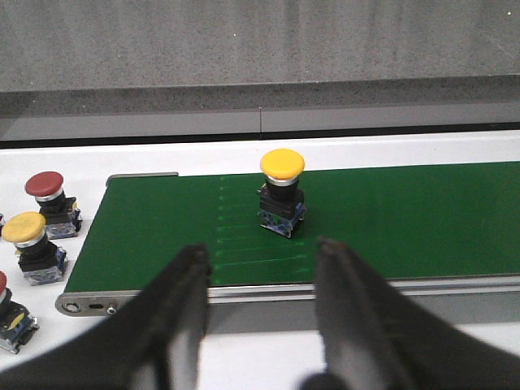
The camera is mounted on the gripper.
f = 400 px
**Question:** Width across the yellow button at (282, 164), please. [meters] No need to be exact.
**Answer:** Best guess: 0.04 m.

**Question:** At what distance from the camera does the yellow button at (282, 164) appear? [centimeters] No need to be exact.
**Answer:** About 34 cm.

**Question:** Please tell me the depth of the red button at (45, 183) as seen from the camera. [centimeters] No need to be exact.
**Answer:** Close to 43 cm.

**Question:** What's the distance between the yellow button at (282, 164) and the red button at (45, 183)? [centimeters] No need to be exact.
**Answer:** Looks like 27 cm.

